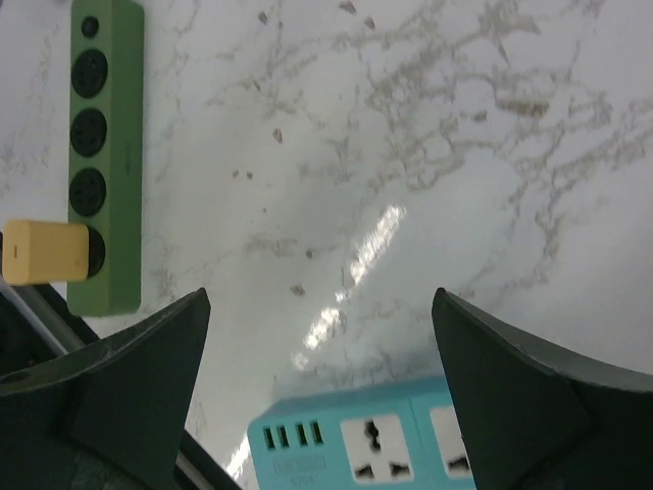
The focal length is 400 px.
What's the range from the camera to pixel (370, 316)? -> Approximately 9.5in
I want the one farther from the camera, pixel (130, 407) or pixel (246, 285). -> Pixel (246, 285)
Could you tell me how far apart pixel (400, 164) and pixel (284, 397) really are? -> Approximately 6.6in
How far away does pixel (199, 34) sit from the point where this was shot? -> Approximately 11.7in
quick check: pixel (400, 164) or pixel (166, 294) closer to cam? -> Pixel (400, 164)
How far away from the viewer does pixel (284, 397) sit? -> Approximately 10.3in
